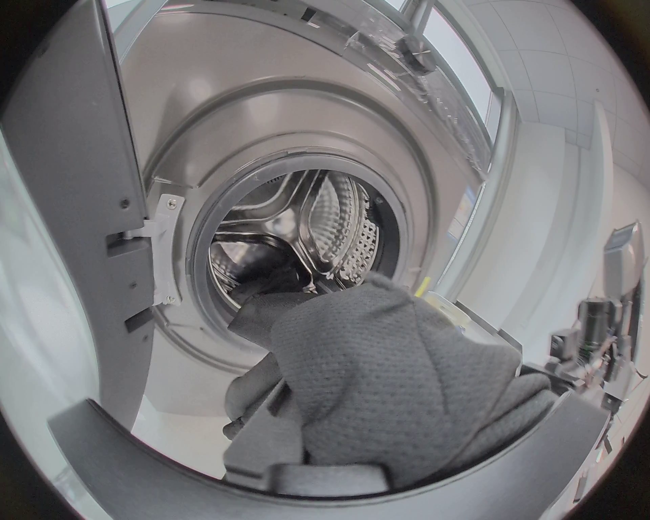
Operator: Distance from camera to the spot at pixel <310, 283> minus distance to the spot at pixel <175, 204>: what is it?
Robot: around 47.2 cm
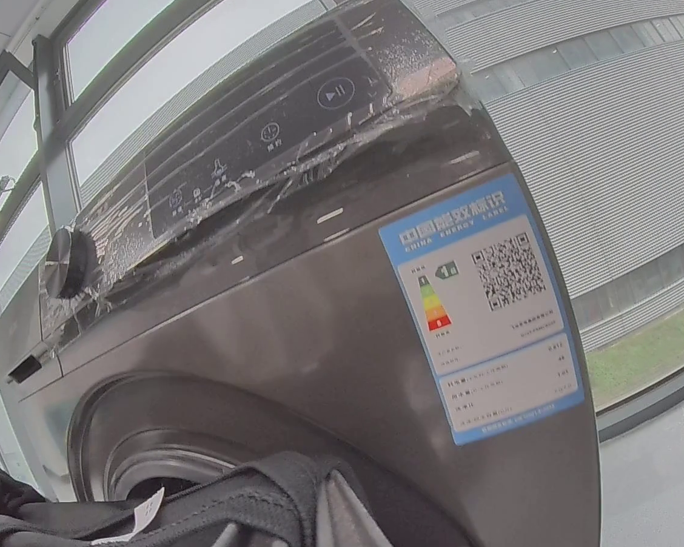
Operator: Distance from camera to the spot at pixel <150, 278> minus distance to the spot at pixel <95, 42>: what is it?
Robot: around -101.8 cm
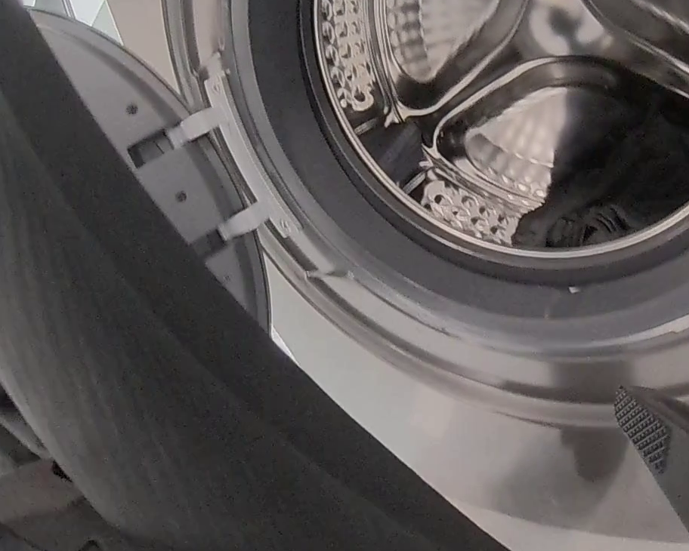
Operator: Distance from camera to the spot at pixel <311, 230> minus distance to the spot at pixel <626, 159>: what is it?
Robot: around -4.5 cm
